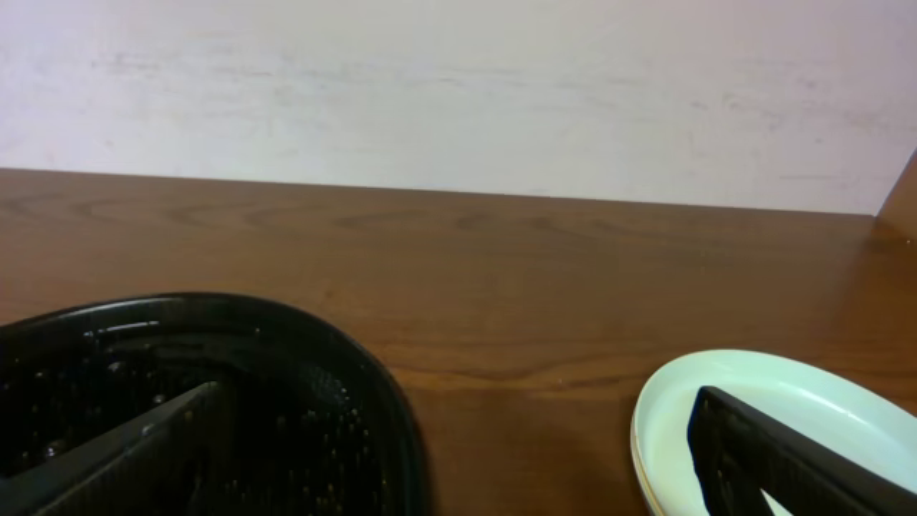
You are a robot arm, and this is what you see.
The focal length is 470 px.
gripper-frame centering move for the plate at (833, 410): 0.245 m right, then 0.145 m down
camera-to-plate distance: 0.299 m
